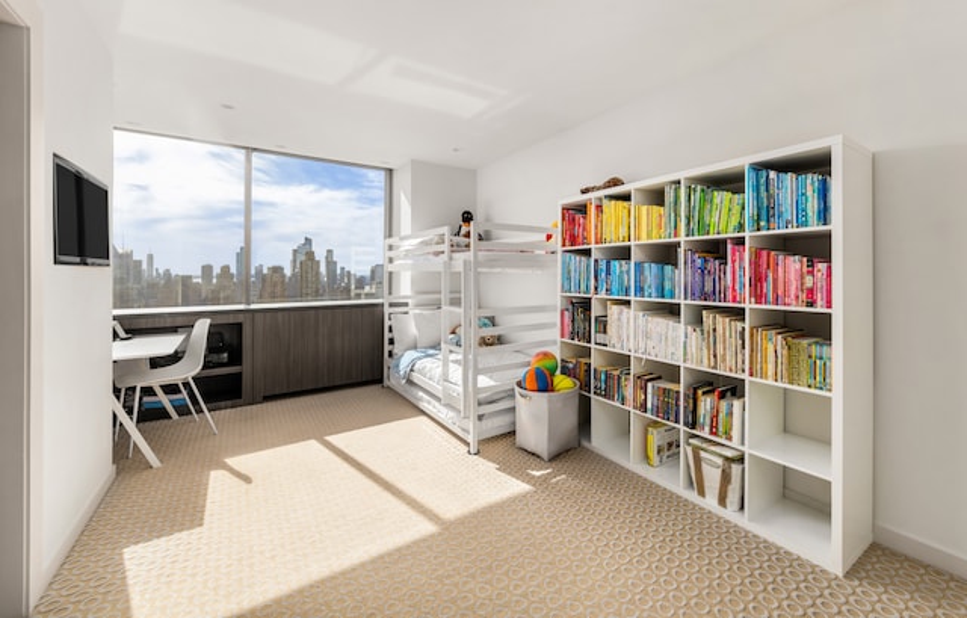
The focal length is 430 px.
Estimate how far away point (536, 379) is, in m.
2.990
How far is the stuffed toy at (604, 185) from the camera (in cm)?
309.7
